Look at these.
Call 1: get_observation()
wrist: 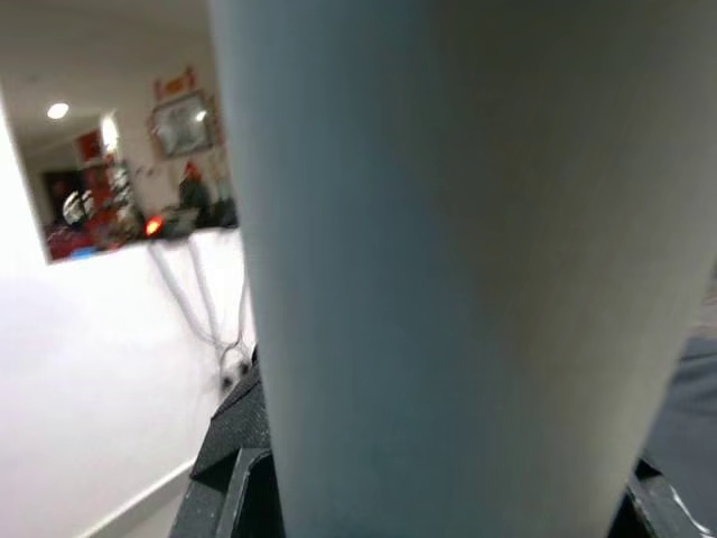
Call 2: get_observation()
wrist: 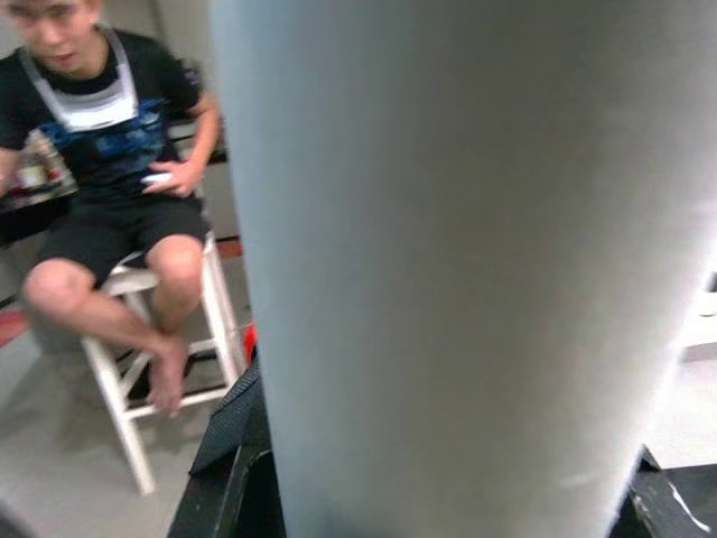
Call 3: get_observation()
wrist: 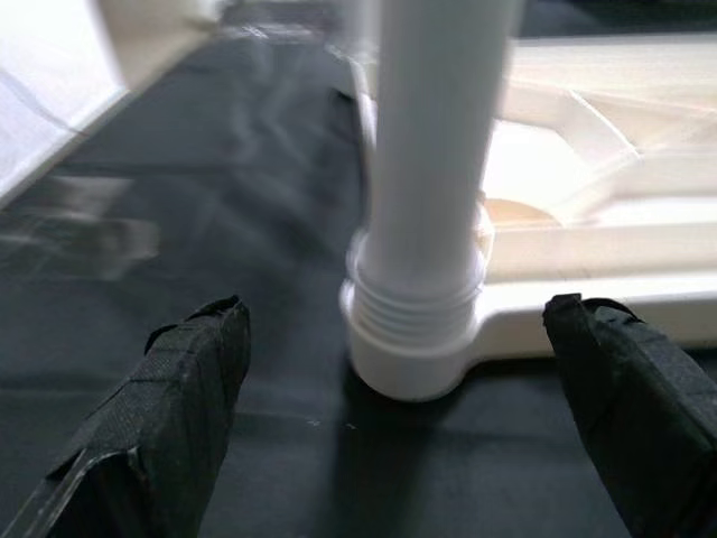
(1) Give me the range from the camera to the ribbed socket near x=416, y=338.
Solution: 16.3 cm
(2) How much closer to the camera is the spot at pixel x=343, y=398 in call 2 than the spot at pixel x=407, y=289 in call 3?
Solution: 10.2 cm
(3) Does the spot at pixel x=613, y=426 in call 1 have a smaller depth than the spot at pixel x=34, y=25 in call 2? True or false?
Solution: true
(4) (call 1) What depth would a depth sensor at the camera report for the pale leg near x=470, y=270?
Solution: 4.2 cm
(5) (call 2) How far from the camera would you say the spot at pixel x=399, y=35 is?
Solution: 3.6 cm
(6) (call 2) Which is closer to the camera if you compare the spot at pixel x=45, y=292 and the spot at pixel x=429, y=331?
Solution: the spot at pixel x=429, y=331
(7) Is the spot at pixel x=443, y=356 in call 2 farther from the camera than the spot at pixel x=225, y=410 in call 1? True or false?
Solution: false
